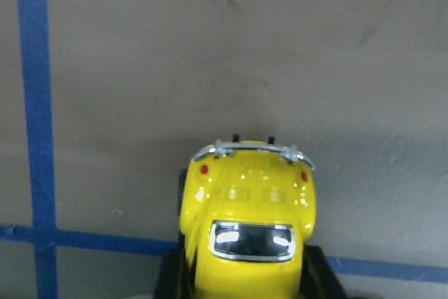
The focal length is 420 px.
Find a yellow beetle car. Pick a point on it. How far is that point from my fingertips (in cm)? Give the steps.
Where the fingertips would meet: pixel (242, 274), depth ≈ 16.0 cm
Yellow beetle car: pixel (248, 210), depth ≈ 13.4 cm
Ahead = object depth - fingertip depth = 13.4 - 16.0 = -2.6 cm
Right of the fingertips ≈ 0.0 cm
Down from the fingertips ≈ -3.0 cm
Distance = √(ahead² + right² + down²) = √((-2.6)² + 0.0² + (-3.0)²) = 4.0 cm
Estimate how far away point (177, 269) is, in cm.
13.9
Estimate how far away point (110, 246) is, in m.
0.197
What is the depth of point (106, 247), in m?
0.197
